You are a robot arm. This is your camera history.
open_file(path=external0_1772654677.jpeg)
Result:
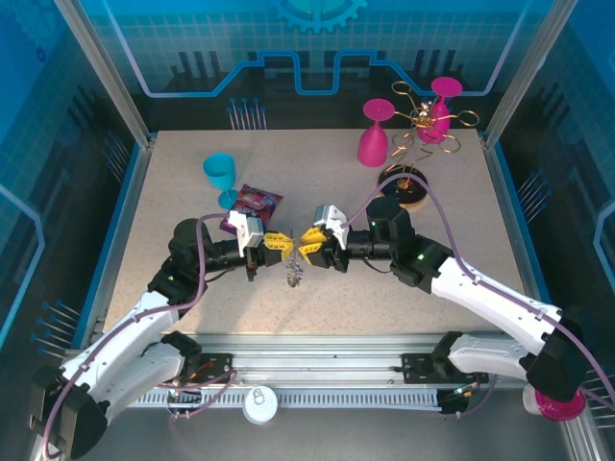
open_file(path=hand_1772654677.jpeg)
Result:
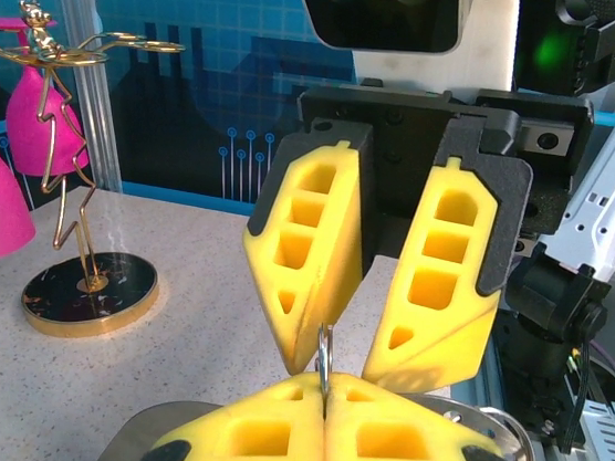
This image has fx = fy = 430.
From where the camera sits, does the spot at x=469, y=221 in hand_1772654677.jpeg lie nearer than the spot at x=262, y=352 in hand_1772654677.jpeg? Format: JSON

{"value": true}

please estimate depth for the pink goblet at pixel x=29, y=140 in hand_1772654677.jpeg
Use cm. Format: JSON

{"value_cm": 50.9}

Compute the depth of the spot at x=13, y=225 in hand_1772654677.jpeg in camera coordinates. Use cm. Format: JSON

{"value_cm": 38.3}

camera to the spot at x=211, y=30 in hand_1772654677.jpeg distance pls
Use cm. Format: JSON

{"value_cm": 72.9}

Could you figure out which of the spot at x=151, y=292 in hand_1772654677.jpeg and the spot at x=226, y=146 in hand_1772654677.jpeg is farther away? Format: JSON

{"value": "spot at x=226, y=146 in hand_1772654677.jpeg"}

